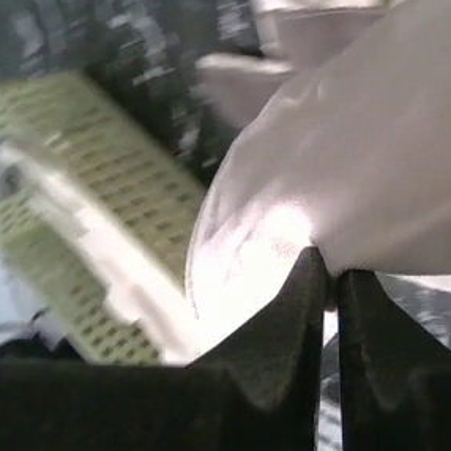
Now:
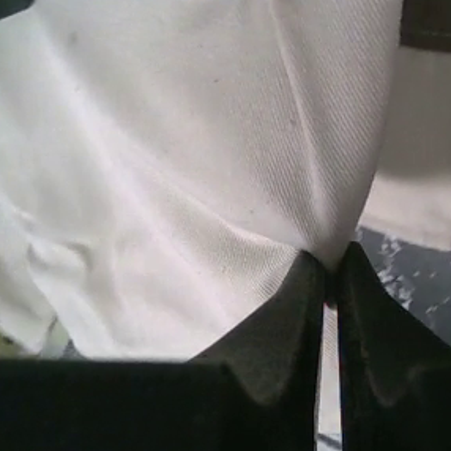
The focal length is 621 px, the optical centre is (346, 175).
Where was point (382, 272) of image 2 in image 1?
[421, 312]
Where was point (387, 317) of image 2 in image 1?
on the gripper
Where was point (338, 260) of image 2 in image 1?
on the gripper
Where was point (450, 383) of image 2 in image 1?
on the gripper
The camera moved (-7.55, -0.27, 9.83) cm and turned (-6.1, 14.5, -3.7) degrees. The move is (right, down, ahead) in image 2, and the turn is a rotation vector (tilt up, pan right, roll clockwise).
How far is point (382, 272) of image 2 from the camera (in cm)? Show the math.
Match in image 1: (421, 312)
Lens distortion: small
Corrected for the turn = (421, 312) rotated by (6.1, -14.5, 3.7) degrees = (256, 243)
Shift in x = 256 - 382 = -126 px
Pixels from centre = 256 - 346 = -90 px
Depth = (focal length * move right - pixels from centre * move ahead) / shift = (621 * (-7.55) - (-90) * 9.83) / (-126) = (-4688.55 - (-884.7)) / (-126) = -3803.85 / (-126) = 30.2 cm
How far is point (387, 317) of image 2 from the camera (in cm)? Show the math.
Match in image 1: it moves with the camera, so can't triangulate
Depth: about 9.6 cm
